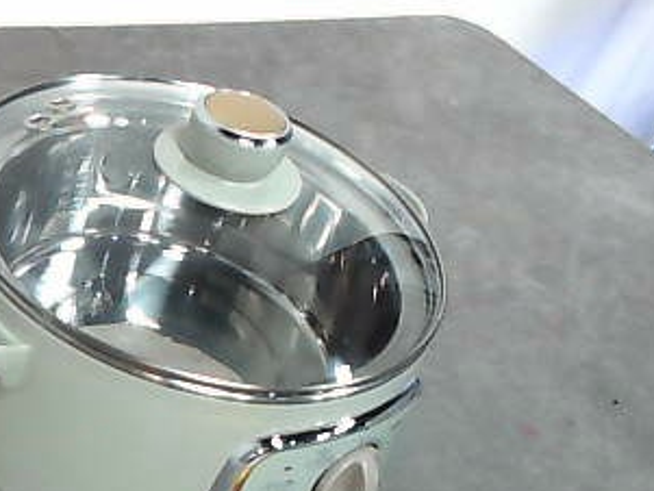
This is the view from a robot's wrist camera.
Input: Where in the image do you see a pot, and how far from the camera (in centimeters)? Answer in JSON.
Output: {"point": [140, 435], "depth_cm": 38.4}
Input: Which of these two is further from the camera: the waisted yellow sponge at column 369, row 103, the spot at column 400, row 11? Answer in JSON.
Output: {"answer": null}
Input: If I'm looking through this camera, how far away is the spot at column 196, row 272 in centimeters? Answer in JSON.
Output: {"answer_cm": 56.3}
